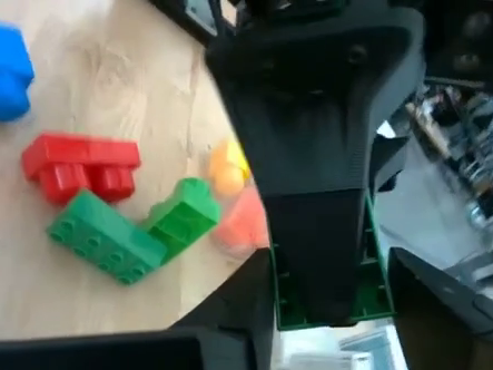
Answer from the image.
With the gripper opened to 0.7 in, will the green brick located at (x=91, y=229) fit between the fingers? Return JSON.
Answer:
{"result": false}
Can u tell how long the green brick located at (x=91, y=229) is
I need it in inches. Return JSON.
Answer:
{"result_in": 2.4}
